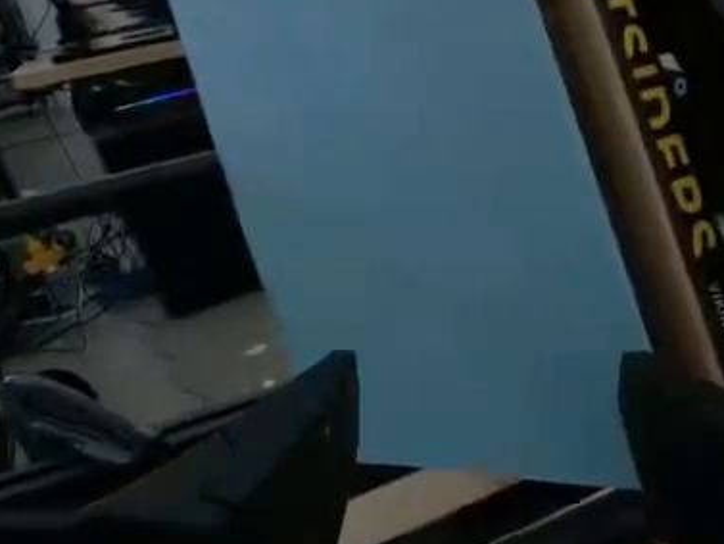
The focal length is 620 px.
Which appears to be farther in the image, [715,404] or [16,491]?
[16,491]

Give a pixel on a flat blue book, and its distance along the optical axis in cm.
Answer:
(386, 170), 17.6 cm

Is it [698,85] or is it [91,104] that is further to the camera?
[91,104]

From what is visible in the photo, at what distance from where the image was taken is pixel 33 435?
32.0 cm

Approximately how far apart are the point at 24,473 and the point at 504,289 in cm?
26.7

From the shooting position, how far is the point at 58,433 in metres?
0.314

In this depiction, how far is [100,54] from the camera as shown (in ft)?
6.310

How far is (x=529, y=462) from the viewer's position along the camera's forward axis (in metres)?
0.157

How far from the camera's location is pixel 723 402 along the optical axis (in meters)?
0.078

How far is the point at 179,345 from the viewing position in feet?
5.783

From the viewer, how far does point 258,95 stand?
21.8cm

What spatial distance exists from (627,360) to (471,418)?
0.253 feet

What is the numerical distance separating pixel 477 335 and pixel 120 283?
2050 millimetres

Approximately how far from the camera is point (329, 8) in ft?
0.582

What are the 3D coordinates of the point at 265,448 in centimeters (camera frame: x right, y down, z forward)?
(-1.0, 2.0, 7.1)

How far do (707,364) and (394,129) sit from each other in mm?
98

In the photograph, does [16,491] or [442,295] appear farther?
[16,491]

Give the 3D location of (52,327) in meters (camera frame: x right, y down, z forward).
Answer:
(-0.923, 0.168, 1.979)
